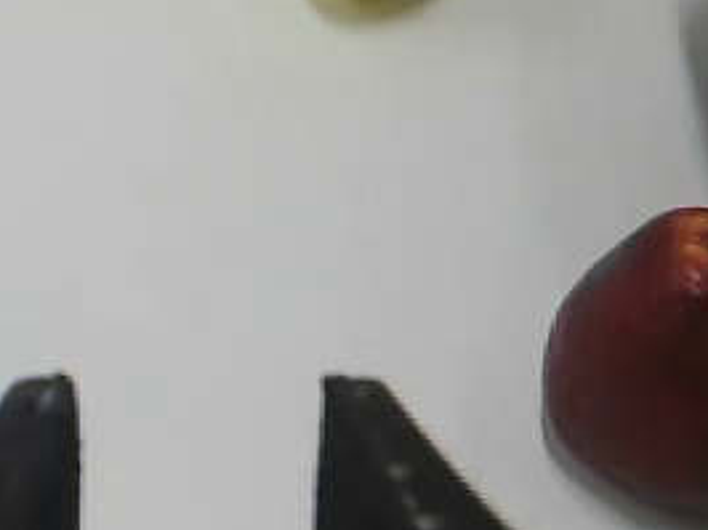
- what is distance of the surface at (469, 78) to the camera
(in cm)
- That's 48.3 centimeters.
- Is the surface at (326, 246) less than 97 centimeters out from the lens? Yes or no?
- yes
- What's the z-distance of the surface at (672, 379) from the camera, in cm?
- Approximately 34.2 centimeters.
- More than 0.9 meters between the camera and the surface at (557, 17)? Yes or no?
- no
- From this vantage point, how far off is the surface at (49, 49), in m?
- The camera is 0.480 meters from the surface at (49, 49).
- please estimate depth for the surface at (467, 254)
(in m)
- 0.435 meters from the camera.
